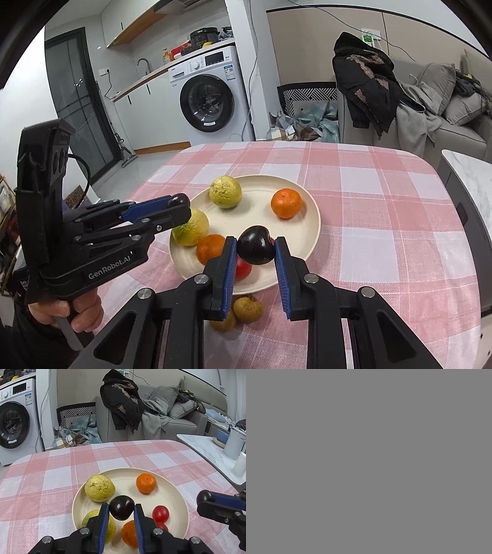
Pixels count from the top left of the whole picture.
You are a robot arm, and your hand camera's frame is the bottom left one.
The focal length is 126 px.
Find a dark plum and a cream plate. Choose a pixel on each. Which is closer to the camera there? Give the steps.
Dark plum: pixel (121, 507), depth ≈ 11.5 cm
Cream plate: pixel (92, 504), depth ≈ 21.9 cm
Comparison: 11.5 < 21.9
Closer: dark plum
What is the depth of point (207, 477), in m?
0.31
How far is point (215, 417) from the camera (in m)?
1.50
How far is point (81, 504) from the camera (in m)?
0.21
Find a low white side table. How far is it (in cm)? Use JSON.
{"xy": [212, 456], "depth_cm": 63.0}
